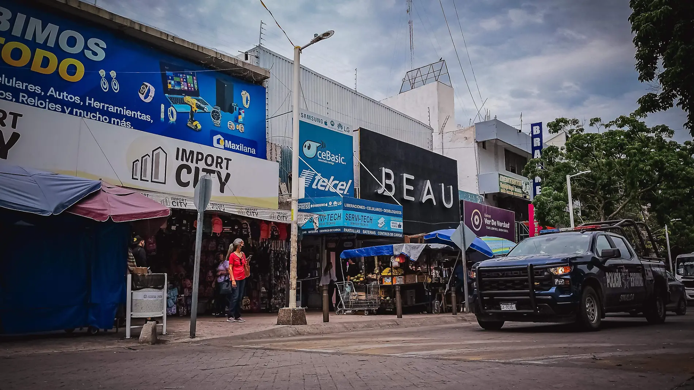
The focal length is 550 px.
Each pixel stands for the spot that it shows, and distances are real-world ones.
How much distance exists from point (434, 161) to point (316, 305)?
35.7 feet

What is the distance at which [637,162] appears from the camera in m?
26.0

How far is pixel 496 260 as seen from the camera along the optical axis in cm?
1048

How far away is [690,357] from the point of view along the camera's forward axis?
21.6 feet

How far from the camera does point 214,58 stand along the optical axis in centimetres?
1756

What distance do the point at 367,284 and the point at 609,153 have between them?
17506 millimetres

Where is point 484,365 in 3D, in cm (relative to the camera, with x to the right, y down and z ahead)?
(153, 191, 611)

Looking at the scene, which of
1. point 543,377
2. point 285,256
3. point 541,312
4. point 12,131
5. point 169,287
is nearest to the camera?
point 543,377

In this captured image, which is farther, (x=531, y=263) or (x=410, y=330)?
(x=410, y=330)

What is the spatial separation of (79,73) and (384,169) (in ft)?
44.6

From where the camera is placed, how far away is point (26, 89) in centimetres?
1320

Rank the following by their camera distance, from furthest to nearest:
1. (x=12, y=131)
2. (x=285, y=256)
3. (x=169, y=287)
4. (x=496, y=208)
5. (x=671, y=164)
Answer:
(x=496, y=208) → (x=671, y=164) → (x=285, y=256) → (x=169, y=287) → (x=12, y=131)

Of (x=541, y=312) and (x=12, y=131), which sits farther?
(x=12, y=131)

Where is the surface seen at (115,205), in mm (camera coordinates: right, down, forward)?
(-4218, 183, 9938)

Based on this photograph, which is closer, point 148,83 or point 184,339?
point 184,339

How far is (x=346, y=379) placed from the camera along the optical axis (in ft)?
17.7

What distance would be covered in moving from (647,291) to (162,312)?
10.1 metres

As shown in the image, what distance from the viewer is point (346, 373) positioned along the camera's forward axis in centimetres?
578

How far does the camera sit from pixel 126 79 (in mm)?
15344

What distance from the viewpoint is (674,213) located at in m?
28.0

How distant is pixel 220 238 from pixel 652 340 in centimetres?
1233

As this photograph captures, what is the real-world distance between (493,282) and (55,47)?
39.5 feet

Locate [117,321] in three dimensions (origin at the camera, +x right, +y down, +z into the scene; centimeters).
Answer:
(-454, 250, 1080)
